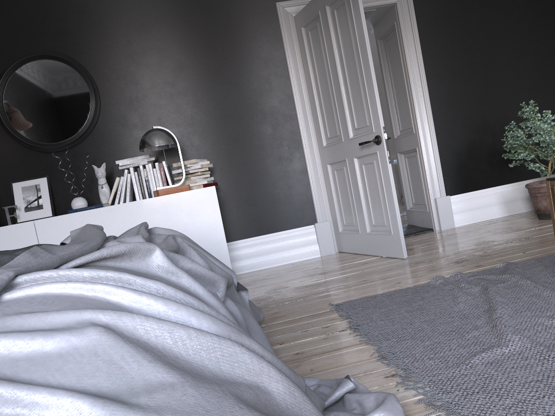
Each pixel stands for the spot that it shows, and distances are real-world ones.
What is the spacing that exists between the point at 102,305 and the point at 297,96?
13.1ft

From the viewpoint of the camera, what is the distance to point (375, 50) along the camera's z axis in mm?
10019

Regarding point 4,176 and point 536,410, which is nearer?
point 536,410

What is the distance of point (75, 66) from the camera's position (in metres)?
4.41

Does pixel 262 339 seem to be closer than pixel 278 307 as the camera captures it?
Yes

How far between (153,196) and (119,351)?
139 inches

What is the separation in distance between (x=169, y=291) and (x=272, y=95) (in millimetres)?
3763

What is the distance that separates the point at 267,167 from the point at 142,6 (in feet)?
6.26

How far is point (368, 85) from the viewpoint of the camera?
386 cm

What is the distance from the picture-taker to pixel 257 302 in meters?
3.41

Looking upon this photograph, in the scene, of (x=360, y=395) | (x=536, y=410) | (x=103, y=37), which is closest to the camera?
(x=536, y=410)

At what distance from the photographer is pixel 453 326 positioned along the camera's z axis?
2188 mm

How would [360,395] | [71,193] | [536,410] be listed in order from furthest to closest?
[71,193] → [360,395] → [536,410]

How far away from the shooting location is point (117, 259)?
1534 mm

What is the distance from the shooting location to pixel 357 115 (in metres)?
4.11

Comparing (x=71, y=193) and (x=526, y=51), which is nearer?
(x=71, y=193)

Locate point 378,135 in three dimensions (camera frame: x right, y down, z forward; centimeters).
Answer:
(81, -66, 387)

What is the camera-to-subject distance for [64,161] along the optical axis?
14.7 ft

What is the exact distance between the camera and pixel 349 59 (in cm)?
405

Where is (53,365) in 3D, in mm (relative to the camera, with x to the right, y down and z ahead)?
(-387, 257, 832)

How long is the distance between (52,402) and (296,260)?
4.08 metres

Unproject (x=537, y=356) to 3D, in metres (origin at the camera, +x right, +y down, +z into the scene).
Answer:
(0.94, 0.50, 1.73)

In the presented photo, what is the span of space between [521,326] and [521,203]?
349 centimetres
